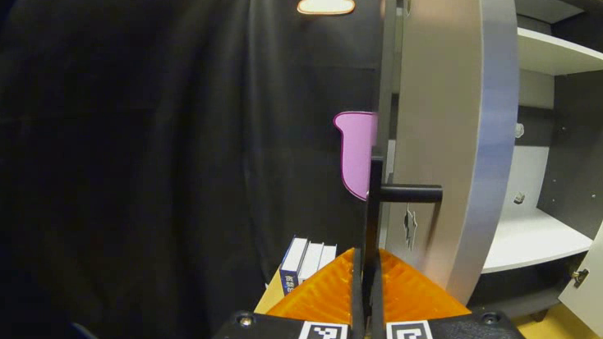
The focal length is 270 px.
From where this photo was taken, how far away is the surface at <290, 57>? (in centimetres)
71.3 centimetres
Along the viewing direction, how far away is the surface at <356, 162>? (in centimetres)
75.7 centimetres
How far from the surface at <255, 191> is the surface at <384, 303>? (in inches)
31.6 inches
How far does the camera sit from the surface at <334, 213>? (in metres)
0.824 metres
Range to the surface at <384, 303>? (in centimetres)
8.5 centimetres
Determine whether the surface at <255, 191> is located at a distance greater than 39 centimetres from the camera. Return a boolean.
True
